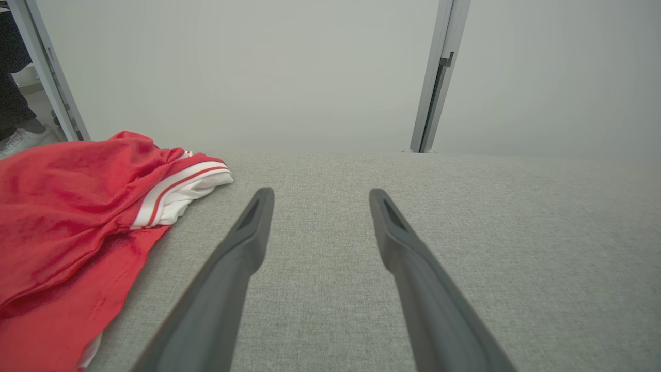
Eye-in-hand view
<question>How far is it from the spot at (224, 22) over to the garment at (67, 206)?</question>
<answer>approx 55.0 centimetres</answer>
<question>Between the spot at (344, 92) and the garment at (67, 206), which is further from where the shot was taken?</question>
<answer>the spot at (344, 92)</answer>
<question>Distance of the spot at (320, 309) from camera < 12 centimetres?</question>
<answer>no</answer>
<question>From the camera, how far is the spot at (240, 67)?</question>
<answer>The camera is 63.3 centimetres from the spot at (240, 67).</answer>
